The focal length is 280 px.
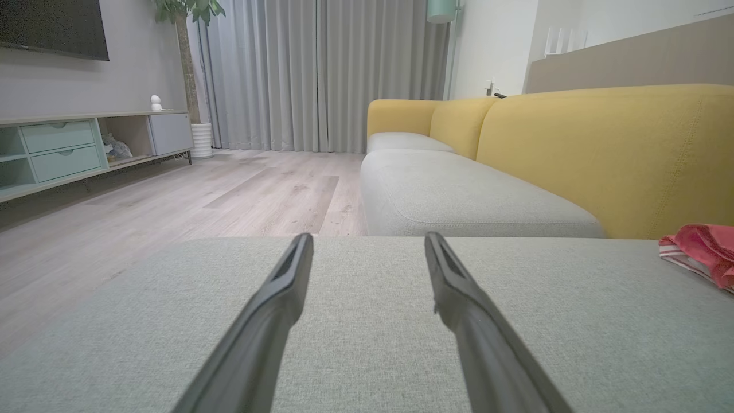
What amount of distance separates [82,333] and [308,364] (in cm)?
22.9

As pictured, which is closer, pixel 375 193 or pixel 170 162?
pixel 375 193

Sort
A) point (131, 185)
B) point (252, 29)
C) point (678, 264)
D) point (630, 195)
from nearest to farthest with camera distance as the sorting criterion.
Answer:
point (678, 264) → point (630, 195) → point (131, 185) → point (252, 29)

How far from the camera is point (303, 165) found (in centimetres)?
277.6

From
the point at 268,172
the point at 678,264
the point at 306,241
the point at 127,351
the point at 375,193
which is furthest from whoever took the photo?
the point at 268,172

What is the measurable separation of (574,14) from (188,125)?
3.03 meters

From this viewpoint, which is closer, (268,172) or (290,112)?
(268,172)

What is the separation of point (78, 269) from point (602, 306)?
1.47 metres

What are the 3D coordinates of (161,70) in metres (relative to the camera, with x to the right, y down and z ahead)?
(-1.934, -1.404, 2.566)

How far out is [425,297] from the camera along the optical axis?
0.980 feet

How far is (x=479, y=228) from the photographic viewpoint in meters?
0.64

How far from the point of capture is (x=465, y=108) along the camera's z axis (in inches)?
71.58

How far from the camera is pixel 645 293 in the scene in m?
0.31

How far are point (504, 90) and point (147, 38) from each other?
9.919 feet

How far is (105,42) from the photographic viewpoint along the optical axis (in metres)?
1.88

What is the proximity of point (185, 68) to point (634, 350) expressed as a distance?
353.9 cm

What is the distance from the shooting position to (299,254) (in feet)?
0.30

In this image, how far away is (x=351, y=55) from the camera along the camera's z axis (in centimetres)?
327.3

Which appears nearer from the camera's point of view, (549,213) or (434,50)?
(549,213)

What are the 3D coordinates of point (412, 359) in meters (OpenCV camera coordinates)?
(0.037, 0.115, 0.228)

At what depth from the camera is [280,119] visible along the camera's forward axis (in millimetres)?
3510

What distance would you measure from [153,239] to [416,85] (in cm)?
318.0

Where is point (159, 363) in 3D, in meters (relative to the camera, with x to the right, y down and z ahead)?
(-0.169, 0.118, 0.221)
